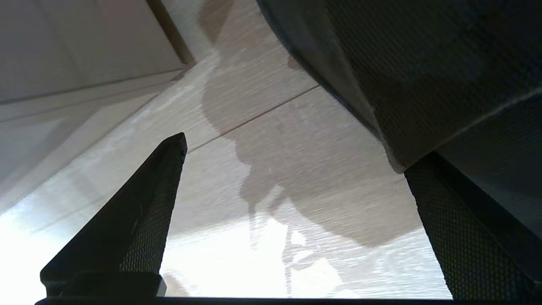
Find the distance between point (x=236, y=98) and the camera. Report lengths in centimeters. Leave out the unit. 17.8
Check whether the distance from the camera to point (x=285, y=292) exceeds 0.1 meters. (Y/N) Y
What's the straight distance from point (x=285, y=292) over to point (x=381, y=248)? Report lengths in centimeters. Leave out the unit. 10.5
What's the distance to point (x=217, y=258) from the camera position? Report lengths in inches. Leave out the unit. 10.0
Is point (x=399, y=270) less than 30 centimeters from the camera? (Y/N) Y
